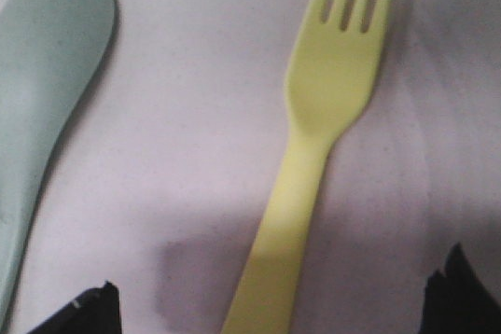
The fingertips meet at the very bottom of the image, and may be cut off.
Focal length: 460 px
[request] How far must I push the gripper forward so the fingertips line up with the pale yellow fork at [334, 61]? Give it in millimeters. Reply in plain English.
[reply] About 37 mm.
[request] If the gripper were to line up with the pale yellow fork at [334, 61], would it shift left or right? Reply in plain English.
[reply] That's right.
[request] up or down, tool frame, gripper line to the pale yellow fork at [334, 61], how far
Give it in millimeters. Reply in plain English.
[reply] 60 mm up.
